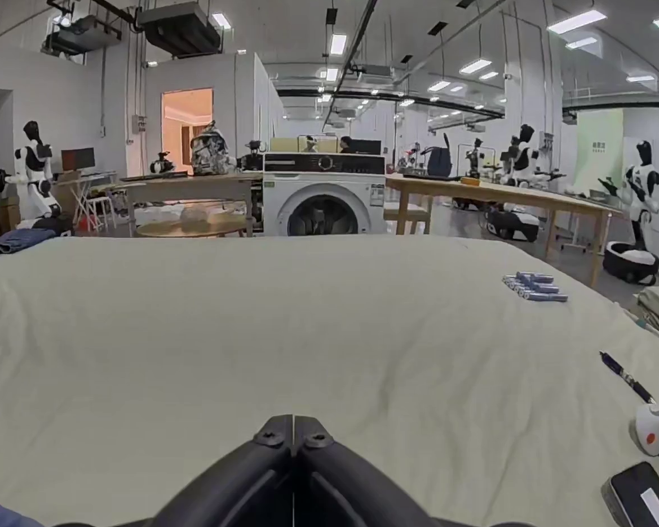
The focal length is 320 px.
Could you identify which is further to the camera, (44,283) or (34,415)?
(44,283)

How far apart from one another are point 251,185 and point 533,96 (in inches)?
259.15

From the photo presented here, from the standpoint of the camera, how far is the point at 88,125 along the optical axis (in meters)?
4.62

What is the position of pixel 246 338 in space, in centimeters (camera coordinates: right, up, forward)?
(-11.8, -10.8, 44.2)

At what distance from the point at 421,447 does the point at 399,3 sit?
9458mm

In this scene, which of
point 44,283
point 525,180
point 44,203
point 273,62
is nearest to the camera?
point 44,283

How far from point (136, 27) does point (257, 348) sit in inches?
267.38

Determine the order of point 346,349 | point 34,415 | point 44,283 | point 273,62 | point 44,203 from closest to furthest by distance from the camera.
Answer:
point 34,415
point 346,349
point 44,283
point 44,203
point 273,62

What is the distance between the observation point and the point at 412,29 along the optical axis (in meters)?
7.49

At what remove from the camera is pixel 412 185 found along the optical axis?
1579 mm

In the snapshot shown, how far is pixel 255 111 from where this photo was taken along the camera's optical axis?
6076 mm

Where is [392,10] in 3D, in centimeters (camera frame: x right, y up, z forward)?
(188.5, 678.2, 687.1)

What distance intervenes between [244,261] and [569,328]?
2.397 ft

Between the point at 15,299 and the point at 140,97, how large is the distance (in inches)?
266.35

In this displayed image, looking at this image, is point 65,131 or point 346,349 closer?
point 346,349

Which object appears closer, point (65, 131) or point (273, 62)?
point (65, 131)

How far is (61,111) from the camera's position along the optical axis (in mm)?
3872

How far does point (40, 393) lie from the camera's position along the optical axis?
260 mm

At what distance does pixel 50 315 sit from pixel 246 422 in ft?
1.46

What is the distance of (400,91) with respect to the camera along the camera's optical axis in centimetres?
799.8

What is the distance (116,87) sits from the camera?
4.70 m

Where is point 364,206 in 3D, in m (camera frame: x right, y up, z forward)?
(0.176, 0.282, 1.573)

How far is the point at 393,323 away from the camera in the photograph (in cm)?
50.8
